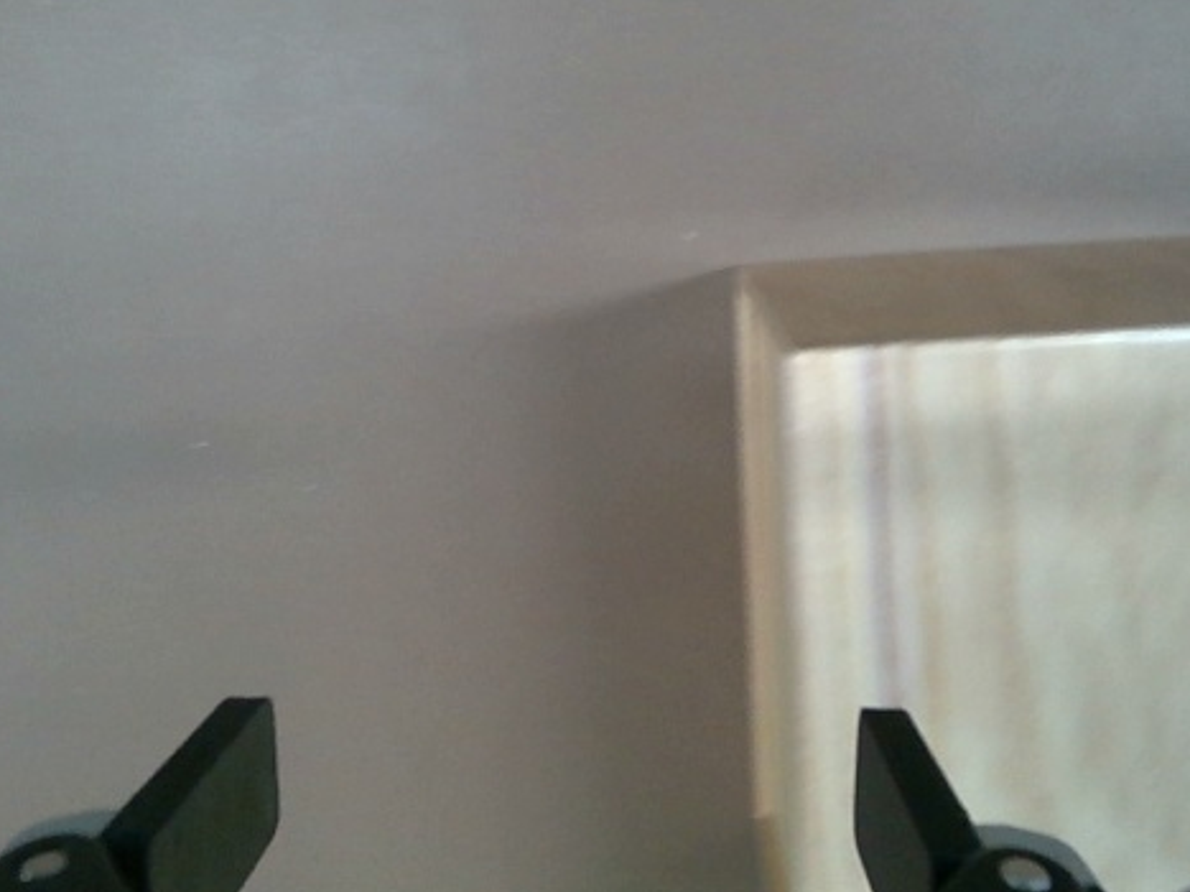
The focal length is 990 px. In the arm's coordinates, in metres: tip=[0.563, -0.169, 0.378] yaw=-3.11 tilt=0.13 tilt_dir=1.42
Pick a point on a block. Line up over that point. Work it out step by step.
Block: at (1089, 500)
Spot straight below the gripper: (627, 351)
Error right in the image ~ 0.163 m
Error up in the image ~ -0.016 m
Image right, in the arm's axes = (cos(yaw), sin(yaw)) = (cos(-3.11), sin(-3.11)) = (-1.000, -0.032)
Image up, in the arm's axes = (-sin(yaw), cos(yaw)) = (0.032, -1.000)
Move = error right * image right + error up * image up = 0.163 * (-1.000, -0.032) + (-0.016) * (0.032, -1.000) = (-0.164, 0.011) m
Target = tip + move = (0.563, -0.169) + (-0.164, 0.011) = (0.399, -0.158) m
Length of the move = sqrt((-0.164)**2 + 0.011**2) = 0.164 m
Lined up before moving (within 0.02 m)? 0.164 >= 0.02, so no
